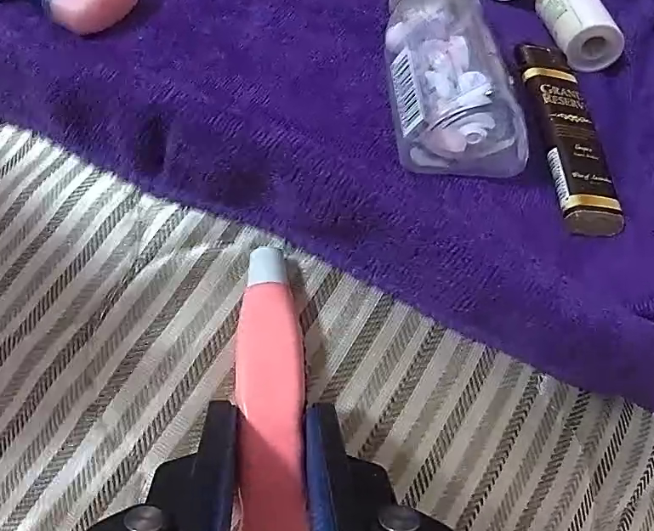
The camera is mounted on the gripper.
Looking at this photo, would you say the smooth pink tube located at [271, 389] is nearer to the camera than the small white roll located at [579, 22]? Yes
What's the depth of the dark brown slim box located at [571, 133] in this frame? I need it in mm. 159
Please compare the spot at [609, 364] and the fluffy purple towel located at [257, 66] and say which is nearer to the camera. spot at [609, 364]
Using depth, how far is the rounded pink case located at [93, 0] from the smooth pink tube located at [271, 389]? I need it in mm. 151
